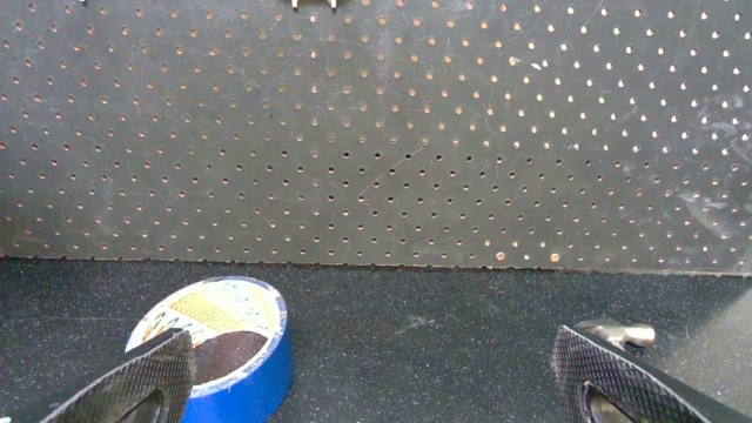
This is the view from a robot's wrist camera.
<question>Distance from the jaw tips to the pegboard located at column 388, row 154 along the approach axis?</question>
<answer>9.1 in</answer>
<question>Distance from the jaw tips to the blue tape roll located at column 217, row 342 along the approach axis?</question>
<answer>4.9 in</answer>
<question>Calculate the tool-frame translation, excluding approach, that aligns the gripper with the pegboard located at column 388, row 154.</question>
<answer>0.3 in to the right, then 1.3 in down</answer>
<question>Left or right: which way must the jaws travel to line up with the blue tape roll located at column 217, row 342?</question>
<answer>Left</answer>
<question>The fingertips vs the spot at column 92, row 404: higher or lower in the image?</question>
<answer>Higher</answer>
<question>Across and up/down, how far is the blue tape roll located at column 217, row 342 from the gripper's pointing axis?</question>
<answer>4.5 in to the left, then 5.5 in down</answer>
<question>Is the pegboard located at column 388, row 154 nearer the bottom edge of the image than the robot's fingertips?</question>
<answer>No</answer>
